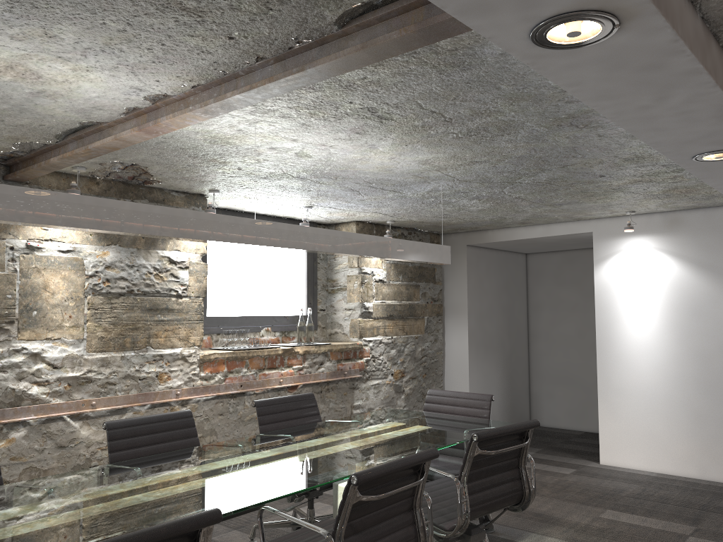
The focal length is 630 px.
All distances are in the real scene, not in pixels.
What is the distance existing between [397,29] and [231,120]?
3.87ft

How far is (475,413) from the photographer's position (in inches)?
148

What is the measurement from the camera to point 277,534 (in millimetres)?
3780

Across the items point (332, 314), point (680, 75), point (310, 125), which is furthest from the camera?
point (332, 314)

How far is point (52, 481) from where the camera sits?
236 cm

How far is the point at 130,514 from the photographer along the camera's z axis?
197 centimetres

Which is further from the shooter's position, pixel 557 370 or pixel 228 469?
pixel 557 370

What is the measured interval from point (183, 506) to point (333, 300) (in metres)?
3.70

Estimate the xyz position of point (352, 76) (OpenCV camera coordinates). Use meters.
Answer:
(-0.03, -0.67, 2.15)

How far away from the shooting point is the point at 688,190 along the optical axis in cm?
429

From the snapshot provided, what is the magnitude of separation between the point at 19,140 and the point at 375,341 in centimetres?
344

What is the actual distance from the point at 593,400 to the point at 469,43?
582 cm

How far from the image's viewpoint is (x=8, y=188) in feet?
6.33

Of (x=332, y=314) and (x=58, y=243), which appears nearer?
(x=58, y=243)

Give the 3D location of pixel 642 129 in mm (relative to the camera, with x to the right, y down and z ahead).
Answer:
(1048, -528, 2337)

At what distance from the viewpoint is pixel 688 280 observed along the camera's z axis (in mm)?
5054

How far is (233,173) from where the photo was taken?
3647 millimetres

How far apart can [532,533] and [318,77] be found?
3076 millimetres

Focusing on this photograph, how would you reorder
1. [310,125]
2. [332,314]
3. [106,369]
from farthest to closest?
1. [332,314]
2. [106,369]
3. [310,125]

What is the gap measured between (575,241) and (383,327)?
2185 mm

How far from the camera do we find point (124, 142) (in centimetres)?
265

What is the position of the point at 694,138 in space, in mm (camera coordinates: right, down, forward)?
(1312, -522, 2468)

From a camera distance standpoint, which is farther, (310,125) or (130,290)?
(130,290)
